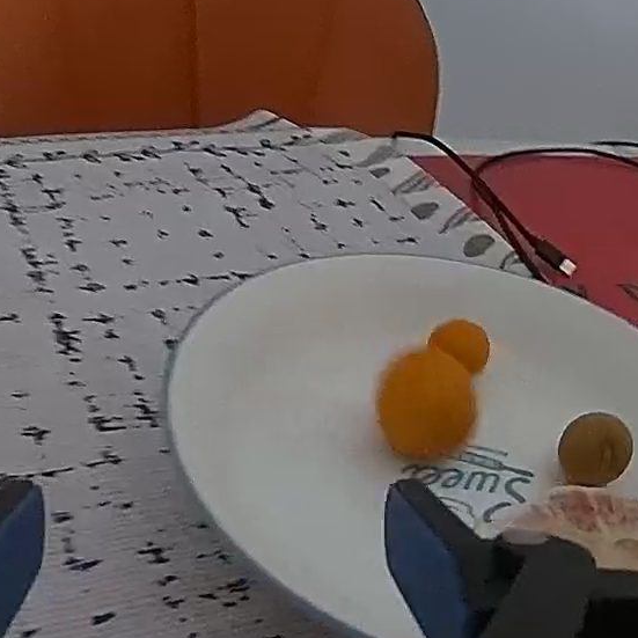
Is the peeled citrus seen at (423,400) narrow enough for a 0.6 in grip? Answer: no
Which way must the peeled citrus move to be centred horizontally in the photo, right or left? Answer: left
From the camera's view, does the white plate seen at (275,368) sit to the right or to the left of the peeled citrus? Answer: left
